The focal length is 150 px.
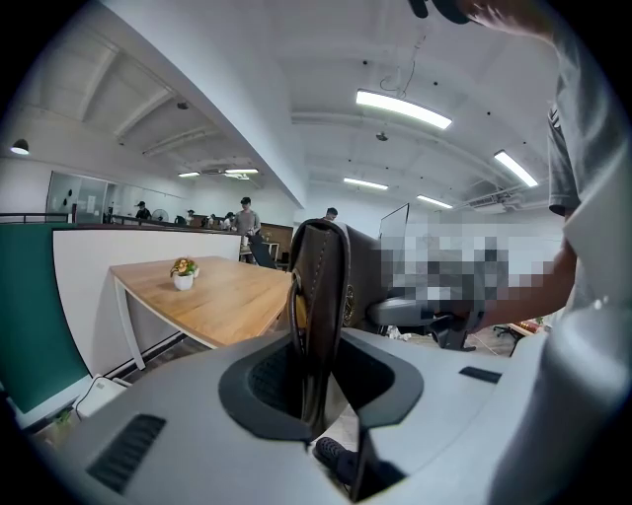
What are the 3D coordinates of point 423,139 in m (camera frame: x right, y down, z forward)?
(2.126, -2.255, 2.120)

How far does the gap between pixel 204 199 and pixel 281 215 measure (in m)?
3.240

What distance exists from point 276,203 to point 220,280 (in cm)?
479.8

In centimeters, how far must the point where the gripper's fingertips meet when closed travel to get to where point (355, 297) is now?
3.3

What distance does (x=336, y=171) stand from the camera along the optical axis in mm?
4302

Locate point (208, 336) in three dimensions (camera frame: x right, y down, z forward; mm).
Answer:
(-296, 233, 331)

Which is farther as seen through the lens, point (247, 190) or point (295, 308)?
point (247, 190)

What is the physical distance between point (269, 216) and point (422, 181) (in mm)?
5163

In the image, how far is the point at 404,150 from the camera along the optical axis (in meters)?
2.675

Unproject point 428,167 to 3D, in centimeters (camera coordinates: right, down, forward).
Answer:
(287.6, -221.0, 294.7)

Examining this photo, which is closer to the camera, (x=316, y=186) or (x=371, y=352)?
(x=371, y=352)

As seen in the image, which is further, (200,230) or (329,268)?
(200,230)

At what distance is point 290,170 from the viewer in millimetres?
3089

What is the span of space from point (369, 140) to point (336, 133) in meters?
0.750

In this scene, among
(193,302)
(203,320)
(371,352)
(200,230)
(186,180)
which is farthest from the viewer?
(186,180)

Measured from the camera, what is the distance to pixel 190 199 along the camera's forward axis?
15.836 ft

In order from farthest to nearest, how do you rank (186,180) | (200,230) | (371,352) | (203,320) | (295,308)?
(186,180), (200,230), (203,320), (295,308), (371,352)

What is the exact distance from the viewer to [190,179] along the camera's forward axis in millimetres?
4751

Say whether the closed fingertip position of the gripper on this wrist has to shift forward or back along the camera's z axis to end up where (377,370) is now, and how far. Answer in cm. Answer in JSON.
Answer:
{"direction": "back", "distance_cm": 5.1}

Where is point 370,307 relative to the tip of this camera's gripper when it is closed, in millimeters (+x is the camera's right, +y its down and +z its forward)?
(43, -4, 18)

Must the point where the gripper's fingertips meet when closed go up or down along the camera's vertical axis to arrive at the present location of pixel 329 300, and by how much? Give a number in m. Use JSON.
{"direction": "up", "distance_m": 0.025}

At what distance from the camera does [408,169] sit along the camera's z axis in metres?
3.352

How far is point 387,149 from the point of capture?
2.827 metres

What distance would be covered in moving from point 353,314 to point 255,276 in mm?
987

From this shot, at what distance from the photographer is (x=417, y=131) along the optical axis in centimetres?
197.7

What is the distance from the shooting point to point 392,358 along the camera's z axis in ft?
0.192

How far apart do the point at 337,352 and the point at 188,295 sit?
0.702 meters
